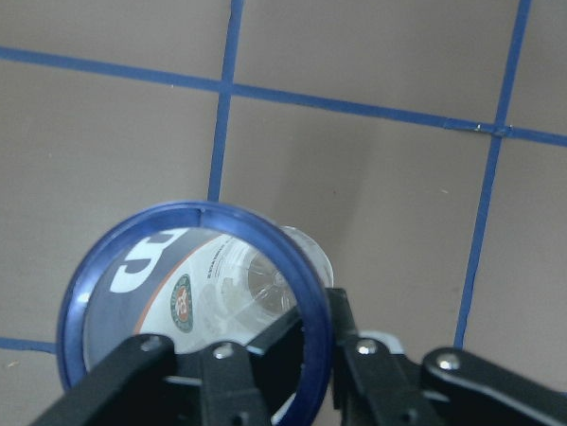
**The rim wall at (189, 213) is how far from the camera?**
14.0 centimeters

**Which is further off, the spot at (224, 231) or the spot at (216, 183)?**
the spot at (216, 183)

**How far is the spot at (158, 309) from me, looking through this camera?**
17.2 centimeters

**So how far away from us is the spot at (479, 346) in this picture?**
41.0 centimeters

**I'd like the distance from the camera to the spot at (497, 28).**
38.0 centimeters

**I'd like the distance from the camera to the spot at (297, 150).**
38.1 centimeters

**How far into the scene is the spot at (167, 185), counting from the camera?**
37.7 centimeters

